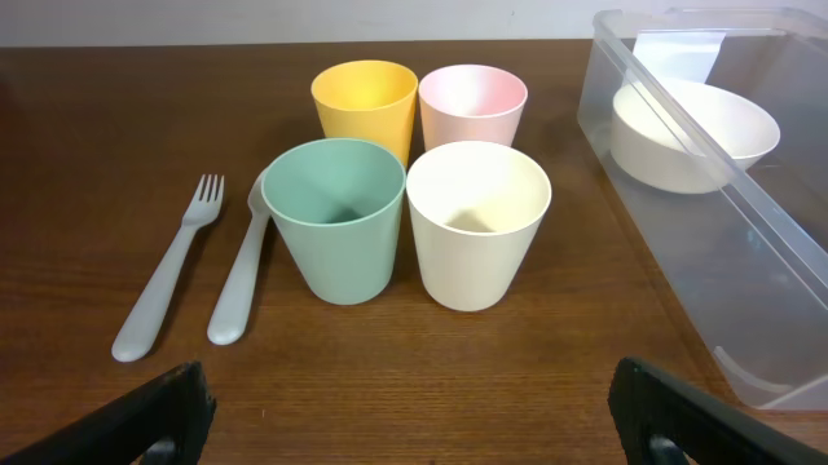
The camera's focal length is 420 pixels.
Question: Setting something down next to the teal cup at (334, 180) but not between the teal cup at (334, 180) and the pink cup at (472, 94), which side of the teal cup at (334, 180) should it go, right or left?
Answer: left

Question: If you covered the right half of this photo with your hand, would most of the container at (734, 234) still be visible?
Answer: no

Question: Scanning this photo from bottom to top, which of the pink cup at (472, 94) or the teal cup at (334, 180) do you reach last?
Answer: the pink cup

Question: Shifting the teal cup at (334, 180) which way, left or right in the camera view, would widen the horizontal gap between it and the pink cup at (472, 94)?
Answer: left

